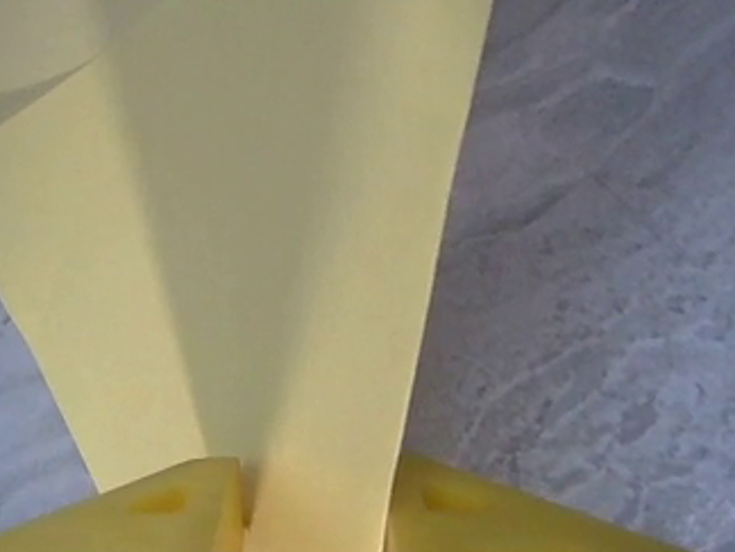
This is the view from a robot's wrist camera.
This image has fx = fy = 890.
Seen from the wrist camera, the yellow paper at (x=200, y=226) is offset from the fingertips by 1.2 cm to the left.
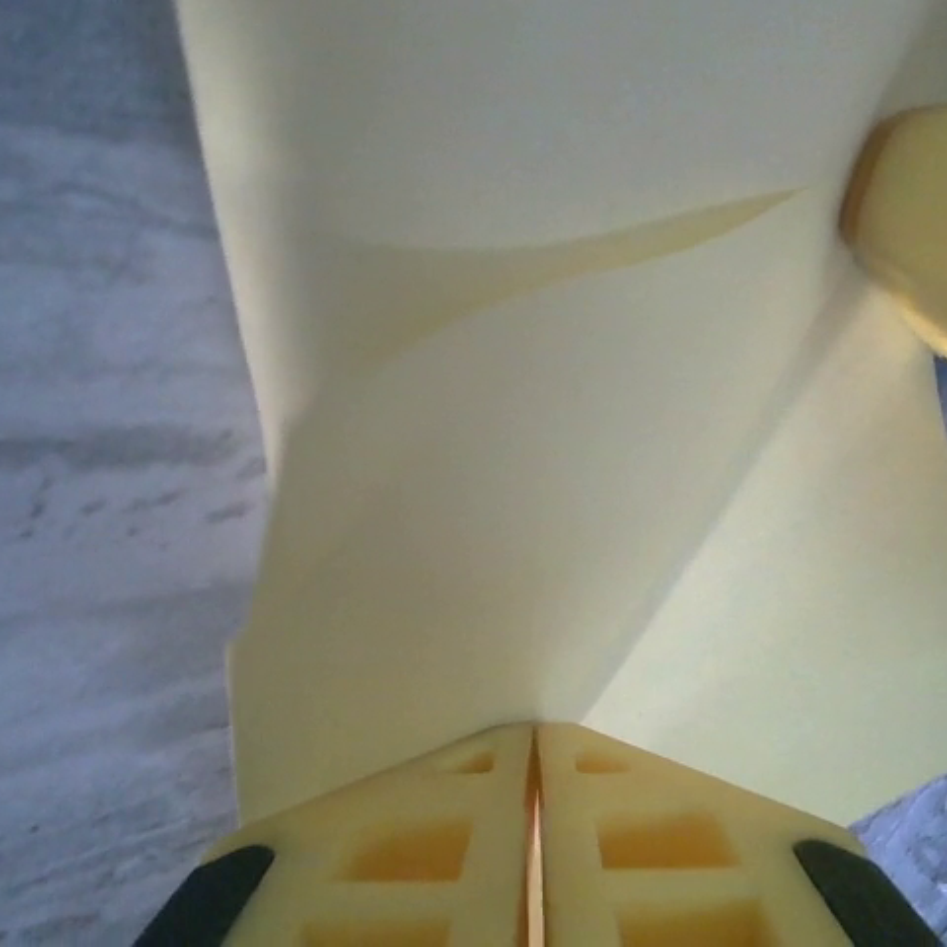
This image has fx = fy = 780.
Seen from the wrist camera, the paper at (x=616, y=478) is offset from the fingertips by 1.0 cm to the right.
